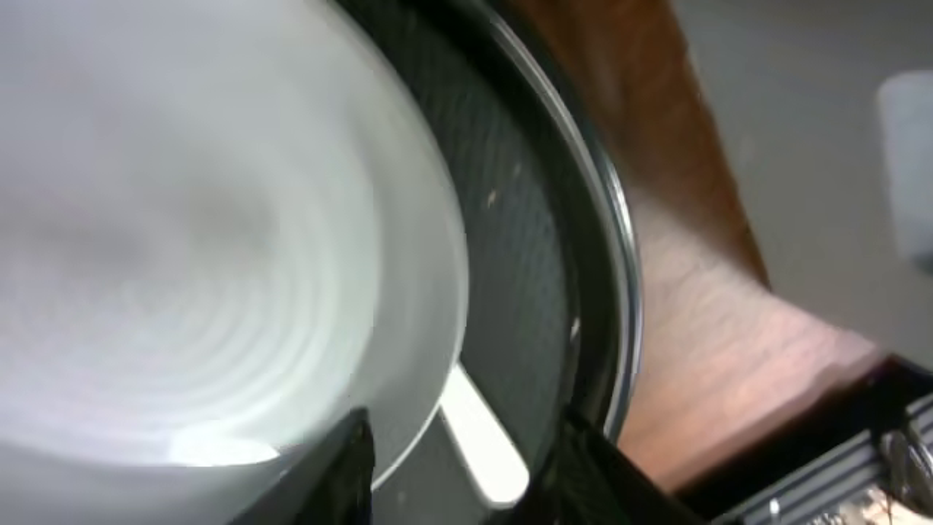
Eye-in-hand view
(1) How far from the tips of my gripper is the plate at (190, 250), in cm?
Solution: approx. 10 centimeters
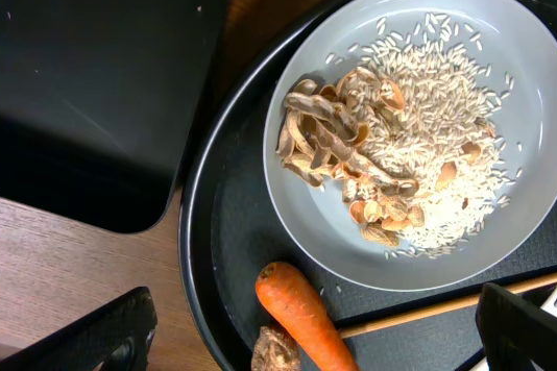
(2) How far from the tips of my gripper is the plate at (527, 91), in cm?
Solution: approx. 19 centimeters
